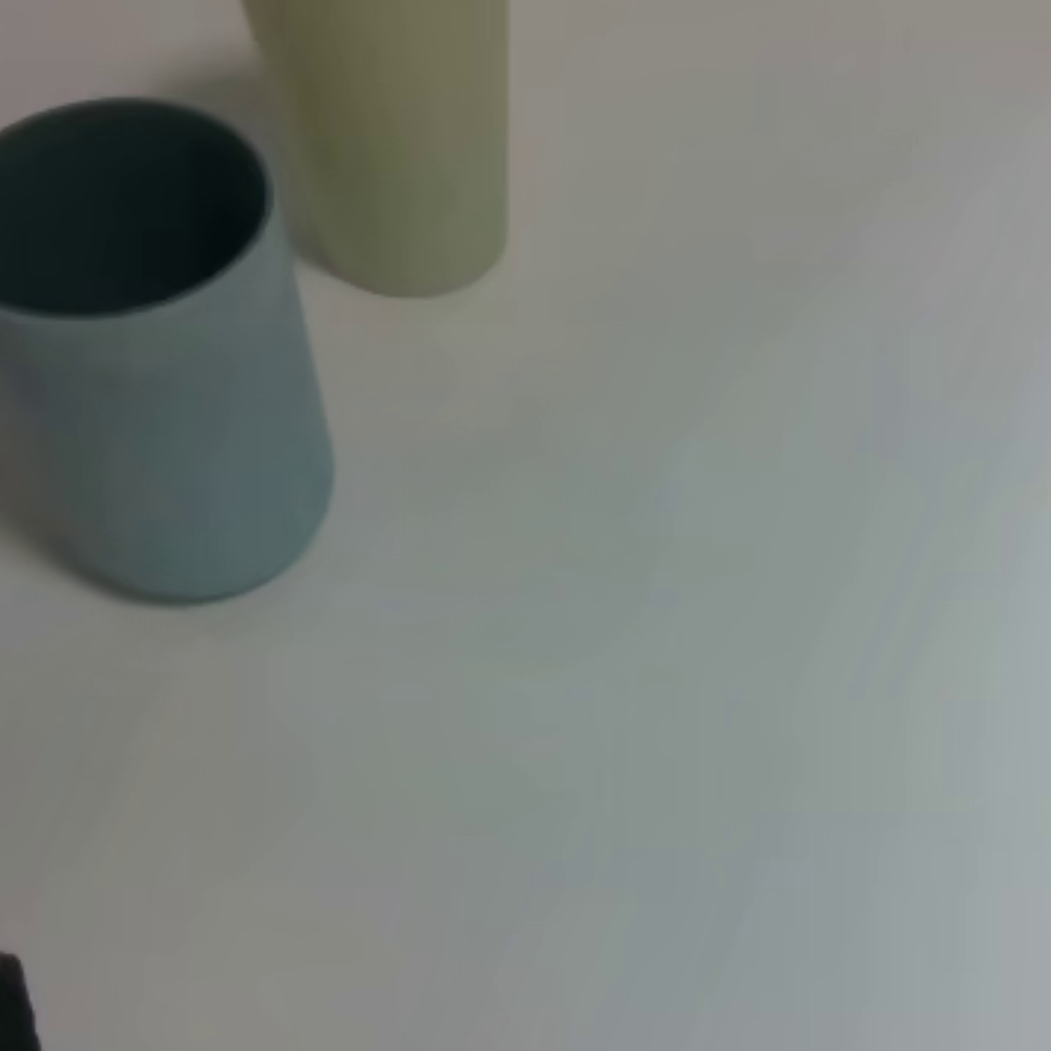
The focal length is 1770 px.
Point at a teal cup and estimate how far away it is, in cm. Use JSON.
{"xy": [136, 357], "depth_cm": 35.2}
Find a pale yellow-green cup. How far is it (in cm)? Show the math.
Position in the image: (378, 110)
Edge pixels: (281, 122), (507, 122)
Apparent size = 507 - 281 = 226 px
Real size ≈ 5.7 cm
Depth = focal length * real size / apparent size = 1770 * 5.7 / 226 = 44.6 cm
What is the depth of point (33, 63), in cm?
55.0
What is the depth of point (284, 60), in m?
0.425
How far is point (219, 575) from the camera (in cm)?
42.2
